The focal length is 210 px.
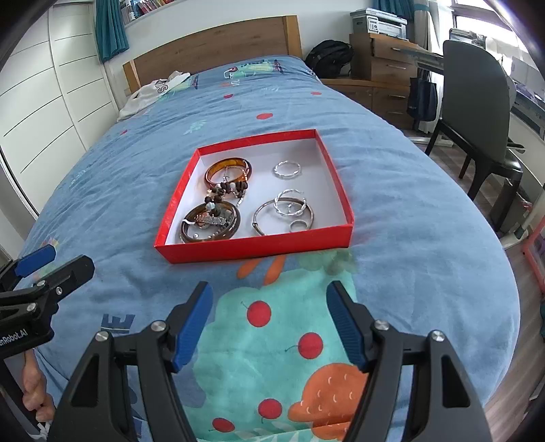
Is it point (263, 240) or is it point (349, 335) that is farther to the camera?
point (263, 240)

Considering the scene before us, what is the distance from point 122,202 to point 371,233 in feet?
1.344

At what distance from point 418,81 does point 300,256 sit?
163.7cm

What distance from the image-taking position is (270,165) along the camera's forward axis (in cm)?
31.8

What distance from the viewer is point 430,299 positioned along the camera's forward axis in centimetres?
14.1

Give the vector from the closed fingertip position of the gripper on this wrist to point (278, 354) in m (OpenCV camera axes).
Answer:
(0.006, 0.066, 0.018)

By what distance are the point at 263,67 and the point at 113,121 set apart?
1529 millimetres

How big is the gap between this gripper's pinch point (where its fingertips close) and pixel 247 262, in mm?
80

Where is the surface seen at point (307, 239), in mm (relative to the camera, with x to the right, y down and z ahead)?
(35, 10, 188)

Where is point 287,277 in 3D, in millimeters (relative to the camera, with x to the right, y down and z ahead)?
(17, 46, 191)

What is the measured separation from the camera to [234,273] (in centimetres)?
20.1

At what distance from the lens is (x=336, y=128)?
36.6 centimetres

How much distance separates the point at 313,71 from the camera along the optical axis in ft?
4.002

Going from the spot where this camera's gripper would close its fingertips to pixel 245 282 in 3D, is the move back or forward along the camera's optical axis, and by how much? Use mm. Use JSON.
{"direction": "forward", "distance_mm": 65}

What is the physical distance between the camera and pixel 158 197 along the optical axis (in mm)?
306

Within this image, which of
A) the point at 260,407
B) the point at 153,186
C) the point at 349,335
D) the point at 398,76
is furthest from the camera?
the point at 398,76

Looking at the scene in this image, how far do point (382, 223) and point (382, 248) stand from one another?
0.110 feet

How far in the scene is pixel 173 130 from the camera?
1.781 ft

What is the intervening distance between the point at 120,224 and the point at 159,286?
165 millimetres

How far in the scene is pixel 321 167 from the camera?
11.52 inches

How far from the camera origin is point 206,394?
0.433 feet

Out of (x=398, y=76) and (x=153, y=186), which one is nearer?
(x=153, y=186)

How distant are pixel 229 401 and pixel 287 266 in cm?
13.9

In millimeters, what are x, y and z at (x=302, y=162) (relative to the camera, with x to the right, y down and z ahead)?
(51, -102, 308)

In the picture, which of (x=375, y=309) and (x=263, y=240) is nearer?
(x=375, y=309)

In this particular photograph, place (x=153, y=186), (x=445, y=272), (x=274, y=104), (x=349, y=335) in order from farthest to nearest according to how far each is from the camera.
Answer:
(x=274, y=104), (x=153, y=186), (x=445, y=272), (x=349, y=335)

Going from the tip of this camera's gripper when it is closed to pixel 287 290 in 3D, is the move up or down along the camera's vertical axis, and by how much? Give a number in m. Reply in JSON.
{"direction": "down", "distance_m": 0.020}
